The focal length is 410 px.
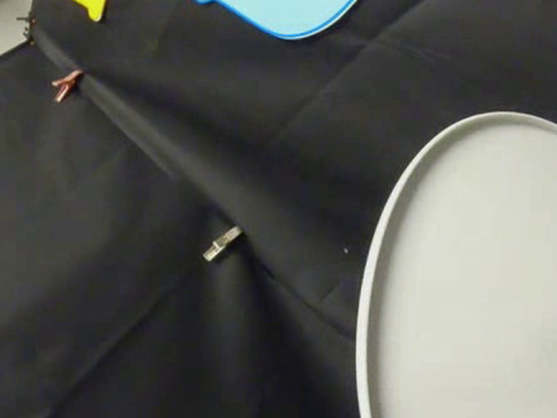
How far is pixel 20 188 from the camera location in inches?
37.94

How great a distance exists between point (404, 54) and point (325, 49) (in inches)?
5.54

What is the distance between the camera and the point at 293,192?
0.950m

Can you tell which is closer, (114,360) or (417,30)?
(417,30)

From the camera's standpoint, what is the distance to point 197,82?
0.897 meters

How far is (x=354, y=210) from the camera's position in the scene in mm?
876

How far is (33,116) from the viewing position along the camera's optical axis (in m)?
1.091

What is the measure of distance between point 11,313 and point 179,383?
17.65 inches

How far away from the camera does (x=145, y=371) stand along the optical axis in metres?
0.846

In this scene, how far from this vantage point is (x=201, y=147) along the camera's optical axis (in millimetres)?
999

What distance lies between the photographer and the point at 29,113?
3.596 feet

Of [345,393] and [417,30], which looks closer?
[417,30]

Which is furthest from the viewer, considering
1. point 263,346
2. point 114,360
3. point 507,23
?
point 263,346

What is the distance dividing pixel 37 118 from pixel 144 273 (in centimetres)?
67.9

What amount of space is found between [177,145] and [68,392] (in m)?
0.707

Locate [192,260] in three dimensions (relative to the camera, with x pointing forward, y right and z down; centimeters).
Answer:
(101.7, -21.7, 14.1)

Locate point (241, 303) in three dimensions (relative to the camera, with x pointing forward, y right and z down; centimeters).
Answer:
(100.7, -9.5, 26.6)

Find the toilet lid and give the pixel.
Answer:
[529, 310]
